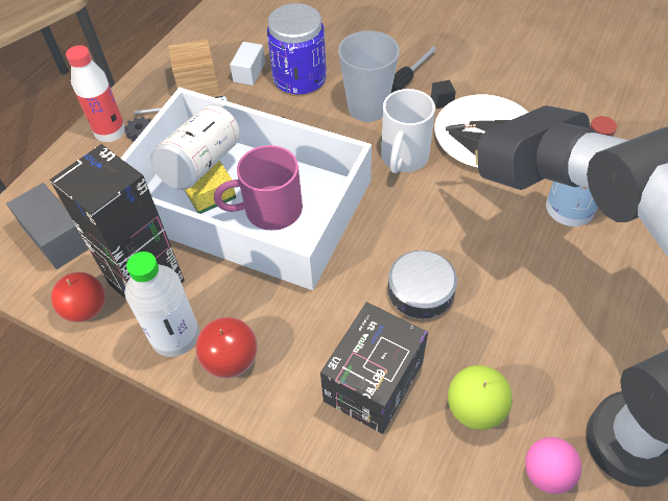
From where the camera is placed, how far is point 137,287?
71.6cm

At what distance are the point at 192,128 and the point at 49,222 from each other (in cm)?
21.8

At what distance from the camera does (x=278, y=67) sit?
103.8 cm

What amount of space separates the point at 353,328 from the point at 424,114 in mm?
370

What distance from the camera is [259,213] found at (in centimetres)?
89.1

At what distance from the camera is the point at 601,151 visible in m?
0.647

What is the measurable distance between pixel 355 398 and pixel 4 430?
110.2cm

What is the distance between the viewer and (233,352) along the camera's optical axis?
75.2 cm

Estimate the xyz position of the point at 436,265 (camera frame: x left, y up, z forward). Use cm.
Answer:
(-12.9, -1.9, 83.8)

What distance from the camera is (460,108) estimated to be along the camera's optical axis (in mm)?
1032

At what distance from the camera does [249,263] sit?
87.7 centimetres

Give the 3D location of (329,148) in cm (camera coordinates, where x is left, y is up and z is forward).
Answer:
(0.6, 14.1, 93.7)

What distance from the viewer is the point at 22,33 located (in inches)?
62.07

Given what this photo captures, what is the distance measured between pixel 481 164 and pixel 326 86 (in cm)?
41.4

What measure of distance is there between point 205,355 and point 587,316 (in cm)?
46.6

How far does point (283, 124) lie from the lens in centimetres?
93.7

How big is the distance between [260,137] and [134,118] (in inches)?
8.23

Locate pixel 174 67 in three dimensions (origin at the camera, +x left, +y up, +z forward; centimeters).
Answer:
(24.1, 27.8, 102.7)
